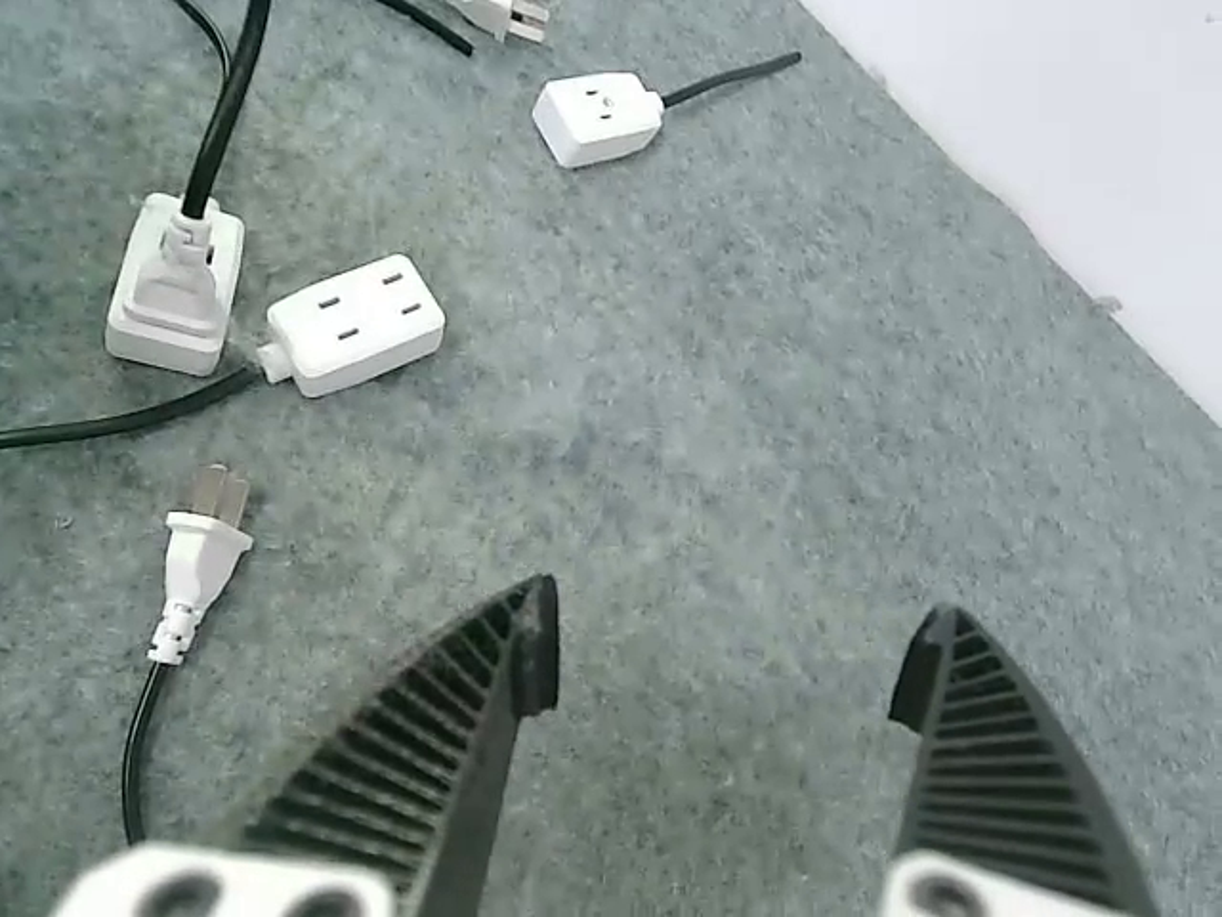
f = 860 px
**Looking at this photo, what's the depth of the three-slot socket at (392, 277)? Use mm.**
Its depth is about 275 millimetres.

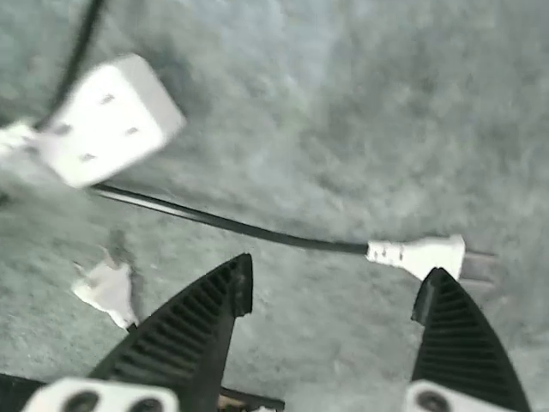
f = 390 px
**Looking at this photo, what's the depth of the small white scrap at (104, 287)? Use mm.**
Its depth is about 177 millimetres.

